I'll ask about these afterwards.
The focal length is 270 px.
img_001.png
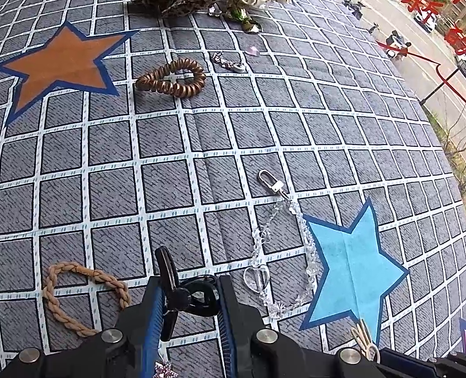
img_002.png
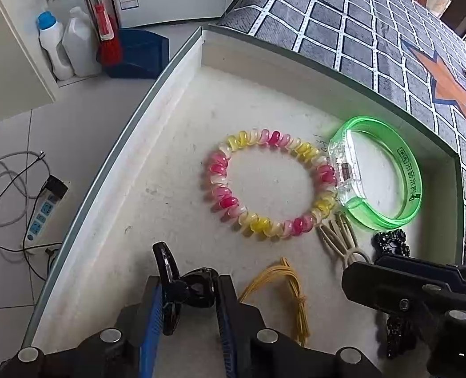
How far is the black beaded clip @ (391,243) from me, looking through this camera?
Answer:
15.1 cm
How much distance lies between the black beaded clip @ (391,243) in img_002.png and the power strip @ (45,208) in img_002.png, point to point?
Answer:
78.9 cm
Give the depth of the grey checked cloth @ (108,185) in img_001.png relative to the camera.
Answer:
18.1 cm
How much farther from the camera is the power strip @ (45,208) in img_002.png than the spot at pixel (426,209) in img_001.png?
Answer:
36.5 cm
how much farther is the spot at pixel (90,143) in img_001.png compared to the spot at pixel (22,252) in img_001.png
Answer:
4.6 cm
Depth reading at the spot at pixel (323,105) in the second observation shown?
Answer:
17.8 cm
